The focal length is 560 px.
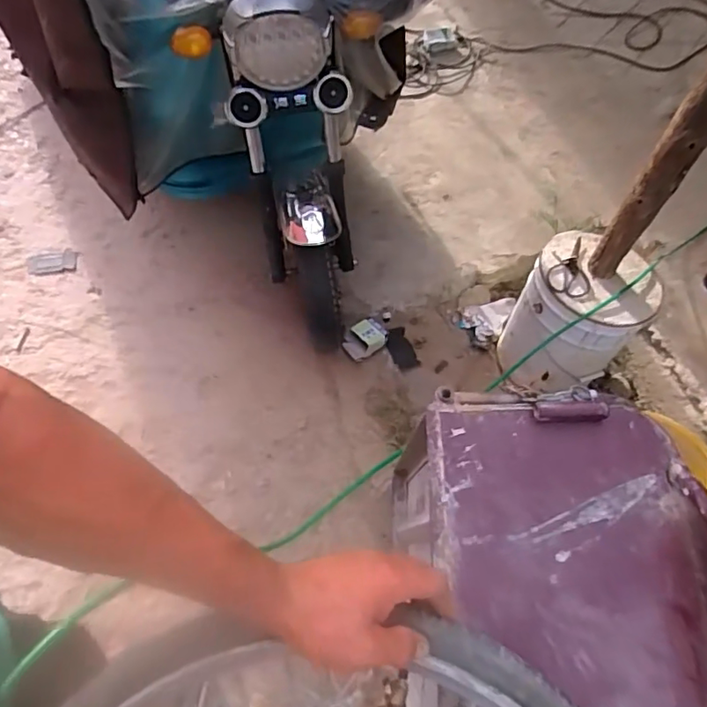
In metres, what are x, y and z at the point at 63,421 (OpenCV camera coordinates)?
(-0.172, 0.040, 0.336)

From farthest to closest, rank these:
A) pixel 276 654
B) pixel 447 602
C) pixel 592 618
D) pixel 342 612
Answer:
1. pixel 276 654
2. pixel 592 618
3. pixel 447 602
4. pixel 342 612

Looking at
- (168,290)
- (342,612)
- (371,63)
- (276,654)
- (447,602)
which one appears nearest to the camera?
(342,612)

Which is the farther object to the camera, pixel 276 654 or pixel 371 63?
pixel 371 63

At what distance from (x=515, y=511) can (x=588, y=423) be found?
4.67 inches

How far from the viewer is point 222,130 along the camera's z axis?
1.349 metres

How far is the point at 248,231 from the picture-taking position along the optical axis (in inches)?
69.96

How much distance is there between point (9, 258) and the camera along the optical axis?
1723mm

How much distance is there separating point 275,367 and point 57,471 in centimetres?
126.5

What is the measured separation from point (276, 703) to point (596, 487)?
866mm

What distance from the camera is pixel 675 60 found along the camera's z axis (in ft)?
7.028

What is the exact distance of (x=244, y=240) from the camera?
5.831 feet

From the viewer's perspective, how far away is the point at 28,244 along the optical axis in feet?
5.776

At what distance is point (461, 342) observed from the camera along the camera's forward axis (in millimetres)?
1657

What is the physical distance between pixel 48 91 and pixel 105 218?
70.0 cm

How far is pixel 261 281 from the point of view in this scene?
1726 mm

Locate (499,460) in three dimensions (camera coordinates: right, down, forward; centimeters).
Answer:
(14.6, 10.6, 55.5)

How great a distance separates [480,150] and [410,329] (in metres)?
0.694

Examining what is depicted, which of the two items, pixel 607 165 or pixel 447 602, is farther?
pixel 607 165

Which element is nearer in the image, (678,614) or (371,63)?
(678,614)

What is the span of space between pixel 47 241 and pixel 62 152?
1.191 feet

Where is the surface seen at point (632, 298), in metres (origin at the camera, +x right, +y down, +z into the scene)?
(0.656, -0.131, 1.295)

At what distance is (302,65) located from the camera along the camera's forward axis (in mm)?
1041
